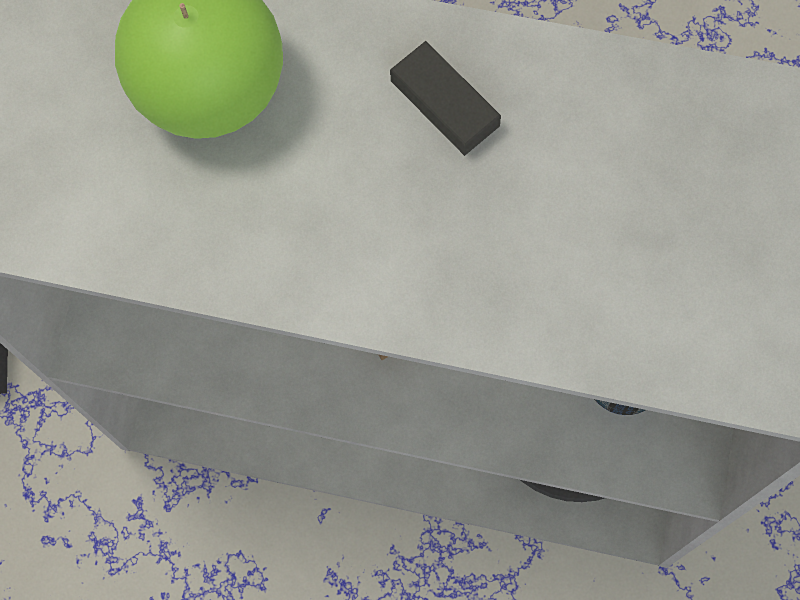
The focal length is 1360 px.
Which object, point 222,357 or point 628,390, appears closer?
point 628,390

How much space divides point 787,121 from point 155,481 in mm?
680

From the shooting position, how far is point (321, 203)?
27.53 inches

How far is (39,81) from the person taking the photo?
2.376ft

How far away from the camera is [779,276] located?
0.681 metres

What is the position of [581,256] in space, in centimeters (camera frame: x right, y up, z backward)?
(9.1, 2.2, -68.7)

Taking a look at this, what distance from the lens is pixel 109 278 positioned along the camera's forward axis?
690 mm

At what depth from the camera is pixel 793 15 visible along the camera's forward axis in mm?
1303

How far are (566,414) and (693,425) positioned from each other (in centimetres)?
8.5

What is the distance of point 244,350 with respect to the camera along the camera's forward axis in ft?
3.096

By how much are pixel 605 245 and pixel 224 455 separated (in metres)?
0.580

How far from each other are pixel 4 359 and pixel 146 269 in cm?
57.1

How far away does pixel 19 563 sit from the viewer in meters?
1.167

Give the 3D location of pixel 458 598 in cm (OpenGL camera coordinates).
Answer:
(4.9, -25.1, -114.8)

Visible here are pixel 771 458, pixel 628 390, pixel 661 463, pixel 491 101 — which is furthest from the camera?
pixel 661 463

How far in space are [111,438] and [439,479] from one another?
0.280 metres

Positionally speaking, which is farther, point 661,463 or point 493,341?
point 661,463

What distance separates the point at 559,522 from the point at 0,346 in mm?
511

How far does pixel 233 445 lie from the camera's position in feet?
3.887

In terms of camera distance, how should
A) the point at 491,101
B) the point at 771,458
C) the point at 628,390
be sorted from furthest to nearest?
the point at 771,458 > the point at 491,101 > the point at 628,390

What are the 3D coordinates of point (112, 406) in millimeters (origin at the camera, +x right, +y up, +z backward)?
(-234, -87, -1113)

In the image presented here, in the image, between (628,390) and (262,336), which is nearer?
(628,390)

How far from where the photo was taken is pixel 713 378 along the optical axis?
66.6cm
